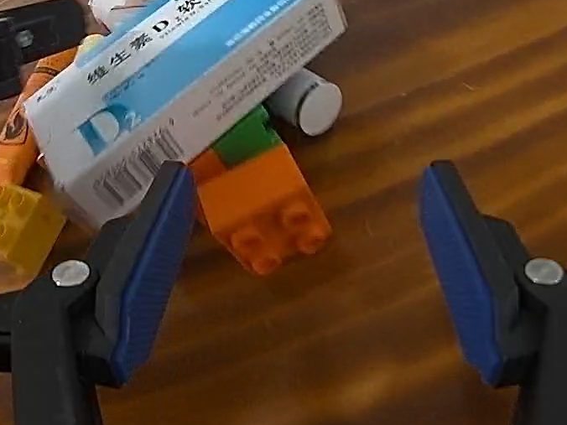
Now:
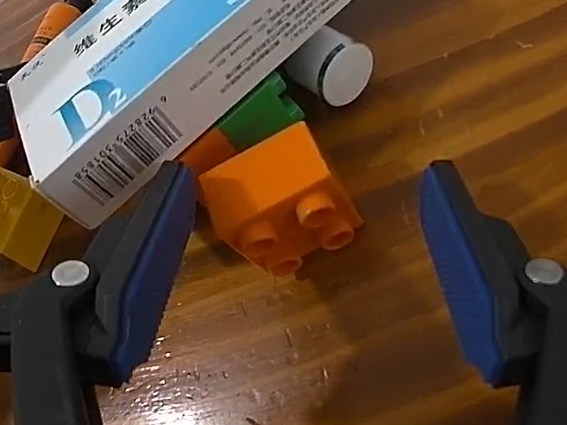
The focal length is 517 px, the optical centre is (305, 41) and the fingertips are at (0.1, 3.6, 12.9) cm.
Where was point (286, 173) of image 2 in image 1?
[271, 185]
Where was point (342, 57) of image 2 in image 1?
[316, 94]
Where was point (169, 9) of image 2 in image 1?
[174, 48]
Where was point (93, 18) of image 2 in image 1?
[102, 53]
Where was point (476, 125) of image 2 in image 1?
[429, 152]
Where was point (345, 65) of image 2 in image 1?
[318, 101]
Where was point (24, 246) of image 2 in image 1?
[27, 252]
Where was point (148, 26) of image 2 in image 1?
[155, 61]
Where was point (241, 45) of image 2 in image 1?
[236, 80]
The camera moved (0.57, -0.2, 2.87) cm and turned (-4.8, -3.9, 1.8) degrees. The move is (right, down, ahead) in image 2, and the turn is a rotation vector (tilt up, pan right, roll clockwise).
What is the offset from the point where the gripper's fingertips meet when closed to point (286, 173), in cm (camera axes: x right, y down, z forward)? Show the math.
Match in image 1: (271, 185)
Lens distortion: small
Corrected for the turn = (271, 185) rotated by (4.8, 3.9, -1.8) degrees = (310, 139)
Shift in y = 139 − 173 = -34 px
Pixels from centre = 139 − 41 = 98 px
Depth = (focal length × move down − pixels from centre × move ahead) / shift = (517 × (-0.2) − 98 × 2.87) / (-34) = (-103.4 − 281.26) / (-34) = -384.66 / (-34) = 11.3 cm
Right of the camera = (x − centre x) × depth / focal length = (286 − 305) × 11.3 / 517 = -0.4 cm
Down from the camera = (y − centre y) × depth / focal length = (173 − 41) × 11.3 / 517 = 2.9 cm
Offset = (right, down, depth) − fingertips = (-0.4, 2.9, 11.3) − (0.1, 3.6, 12.9) = (-0.5, -0.7, -1.6) cm
Between the fingers? maybe
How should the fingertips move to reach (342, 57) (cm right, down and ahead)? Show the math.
Match in image 1: (316, 94)
Lens distortion: small
Corrected for the turn = (316, 94) rotated by (4.8, 3.9, -1.8) degrees = (352, 50)
Shift in x = 352 − 342 = 10 px
Pixels from centre = 352 − 305 = 47 px
Depth = (focal length × move right − pixels from centre × move ahead) / shift = (517 × 0.57 − 47 × 2.87) / 10 = (294.69 − 134.89) / 10 = 159.8 / 10 = 16.0 cm
Right of the camera = (x − centre x) × depth / focal length = (342 − 305) × 16.0 / 517 = 1.1 cm
Down from the camera = (y − centre y) × depth / focal length = (57 − 41) × 16.0 / 517 = 0.5 cm
Offset = (right, down, depth) − fingertips = (1.1, 0.5, 16.0) − (0.1, 3.6, 12.9) = (1.0, -3.1, 3.1) cm
Between the fingers? no
